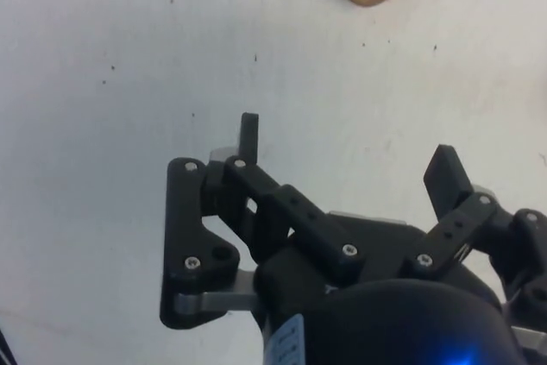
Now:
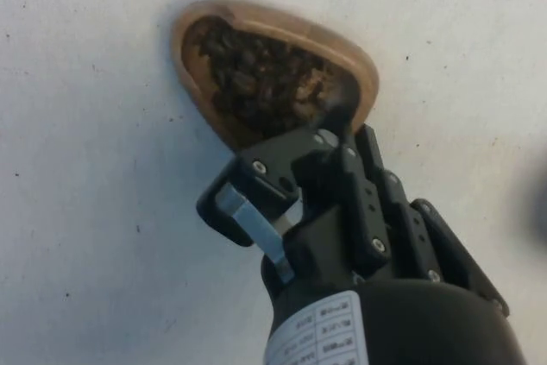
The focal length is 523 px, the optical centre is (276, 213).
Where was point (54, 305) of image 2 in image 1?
[181, 124]
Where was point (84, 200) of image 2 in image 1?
[218, 29]
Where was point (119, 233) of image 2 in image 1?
[241, 62]
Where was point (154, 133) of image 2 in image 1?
out of view
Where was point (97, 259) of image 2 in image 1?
[220, 84]
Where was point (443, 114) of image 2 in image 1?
out of view
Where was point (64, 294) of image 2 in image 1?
[190, 115]
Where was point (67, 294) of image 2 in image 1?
[192, 115]
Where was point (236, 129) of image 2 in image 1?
out of view
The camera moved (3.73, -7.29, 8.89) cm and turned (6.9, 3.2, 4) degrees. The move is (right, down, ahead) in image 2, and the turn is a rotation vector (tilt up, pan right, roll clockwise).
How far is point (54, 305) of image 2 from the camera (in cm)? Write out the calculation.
Match in image 1: (181, 124)
Lens distortion: small
With the camera's turn undone = (181, 124) rotated by (-6.9, -3.2, -4) degrees = (148, 195)
Disparity in y = 195 - 305 = -110 px
Pixels from centre = 195 - 213 = -18 px
Depth = (focal length * move down - pixels from centre * move ahead) / disparity = (523 * (-7.29) - (-18) * 8.89) / (-110) = (-3812.67 - (-160.02)) / (-110) = -3652.65 / (-110) = 33.2 cm
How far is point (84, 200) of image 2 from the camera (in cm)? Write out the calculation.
Match in image 1: (218, 29)
Lens distortion: small
With the camera's turn undone = (218, 29) rotated by (-6.9, -3.2, -4) degrees = (180, 101)
Disparity in y = 101 - 200 = -99 px
Pixels from centre = 101 - 213 = -112 px
Depth = (focal length * move down - pixels from centre * move ahead) / disparity = (523 * (-7.29) - (-112) * 8.89) / (-99) = (-3812.67 - (-995.68)) / (-99) = -2816.99 / (-99) = 28.5 cm
